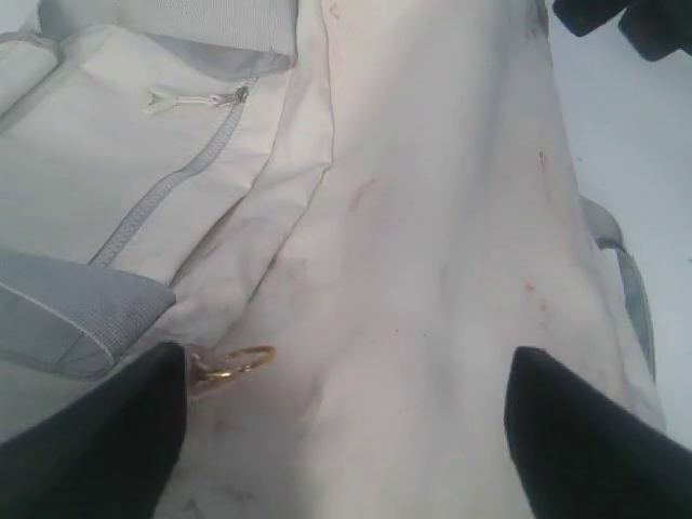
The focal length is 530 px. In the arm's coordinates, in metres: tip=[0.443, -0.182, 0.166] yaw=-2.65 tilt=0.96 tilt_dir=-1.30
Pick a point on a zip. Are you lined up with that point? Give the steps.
Zip: pixel (111, 251)
Going straight down, the gripper lands at: (246, 479)
Gap right in the picture ≈ -0.078 m
Gap up in the picture ≈ 0.095 m
Picture right, in the arm's axes = (cos(yaw), sin(yaw)) = (cos(-2.65), sin(-2.65)) = (-0.882, -0.472)
Picture up, in the arm's axes = (-sin(yaw), cos(yaw)) = (0.472, -0.882)
Move = gap right · picture right + gap up · picture up = -0.078 · (-0.882, -0.472) + 0.095 · (0.472, -0.882) = (0.114, -0.047) m
Goal = tip + move = (0.443, -0.182) + (0.114, -0.047) = (0.557, -0.229) m
Distance to move = √(0.114² + (-0.047)²) = 0.123 m
Lined up (within 0.02 m)? 0.123 ≥ 0.02, so no
